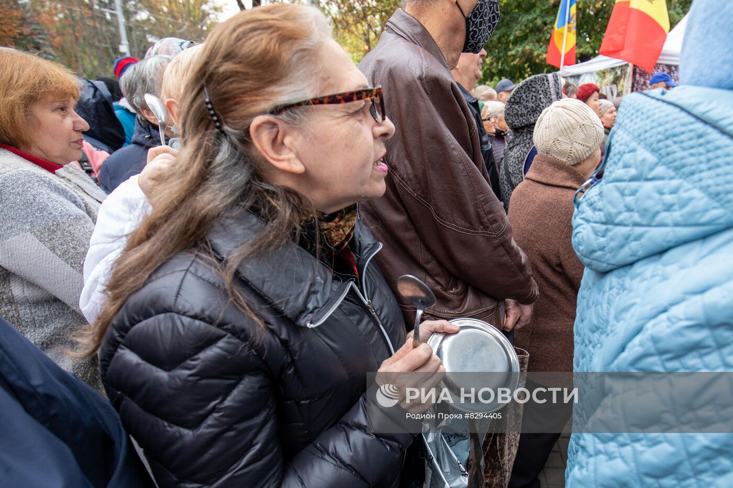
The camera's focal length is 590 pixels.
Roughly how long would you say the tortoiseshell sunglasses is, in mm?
154 millimeters.
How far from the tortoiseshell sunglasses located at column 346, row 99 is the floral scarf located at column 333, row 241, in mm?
216 millimeters.
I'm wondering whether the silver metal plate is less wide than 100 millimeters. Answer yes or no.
No.
